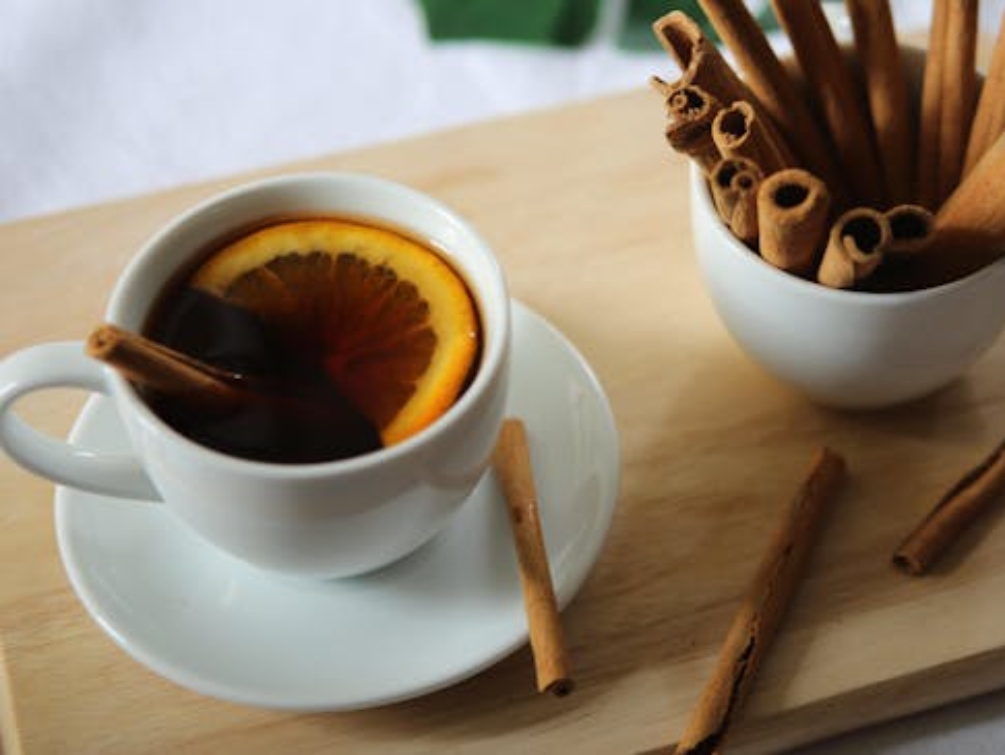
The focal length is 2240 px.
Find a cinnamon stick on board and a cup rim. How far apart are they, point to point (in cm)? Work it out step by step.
Cinnamon stick on board: pixel (532, 559), depth ≈ 55.1 cm
Cup rim: pixel (354, 462), depth ≈ 50.7 cm
Offset in the image plane ≈ 4.4 cm
Depth offset = 55.1 − 50.7 = 4.4 cm
Total distance = √(offset in the image plane² + depth offset²) = √(4.4² + 4.4²) = 6.2 cm
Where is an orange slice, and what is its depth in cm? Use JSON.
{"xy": [358, 313], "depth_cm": 54.6}
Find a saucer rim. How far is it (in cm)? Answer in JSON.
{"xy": [393, 693], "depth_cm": 53.2}
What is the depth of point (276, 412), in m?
0.528
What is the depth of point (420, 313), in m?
0.546
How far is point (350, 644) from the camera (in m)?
0.545
